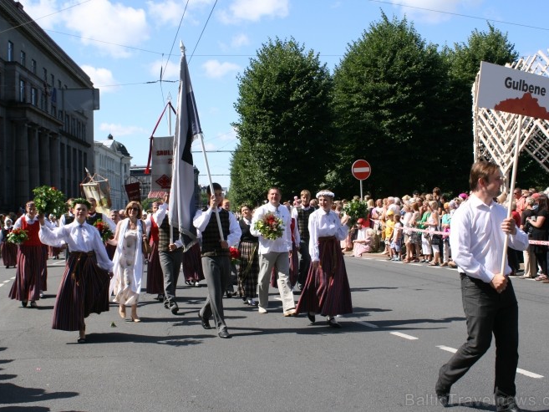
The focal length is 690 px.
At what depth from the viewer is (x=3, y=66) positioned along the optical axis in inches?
1979

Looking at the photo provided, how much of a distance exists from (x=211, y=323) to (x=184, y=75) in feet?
12.1

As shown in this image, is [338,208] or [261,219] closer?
[261,219]

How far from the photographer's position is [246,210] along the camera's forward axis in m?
12.8

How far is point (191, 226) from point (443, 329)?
12.3 ft

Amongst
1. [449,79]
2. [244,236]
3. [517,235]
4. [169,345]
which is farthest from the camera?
[449,79]

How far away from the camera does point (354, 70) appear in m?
38.9

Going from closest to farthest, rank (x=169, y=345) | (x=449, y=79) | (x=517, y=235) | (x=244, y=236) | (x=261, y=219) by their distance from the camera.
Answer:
1. (x=517, y=235)
2. (x=169, y=345)
3. (x=261, y=219)
4. (x=244, y=236)
5. (x=449, y=79)

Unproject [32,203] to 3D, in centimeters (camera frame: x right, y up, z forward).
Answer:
(-484, 5, 1381)

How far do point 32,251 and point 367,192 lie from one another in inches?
1181

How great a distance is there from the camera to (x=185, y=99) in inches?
395

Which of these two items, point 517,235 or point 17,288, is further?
point 17,288

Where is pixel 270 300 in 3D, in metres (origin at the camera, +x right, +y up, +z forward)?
(-0.08, -1.75, 12.74)

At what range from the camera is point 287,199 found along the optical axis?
39.9 m

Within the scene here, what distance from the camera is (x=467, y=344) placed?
5.27m

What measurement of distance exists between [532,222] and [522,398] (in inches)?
407

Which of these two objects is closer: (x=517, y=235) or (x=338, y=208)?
(x=517, y=235)

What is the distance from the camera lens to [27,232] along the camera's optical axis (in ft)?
43.6

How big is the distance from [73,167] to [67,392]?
72.1 m

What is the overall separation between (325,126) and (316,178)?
3.00 m

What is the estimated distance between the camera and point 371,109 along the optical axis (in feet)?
125

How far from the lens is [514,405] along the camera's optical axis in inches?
202

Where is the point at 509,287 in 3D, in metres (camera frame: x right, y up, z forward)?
(1.80, -0.62, 5.24)
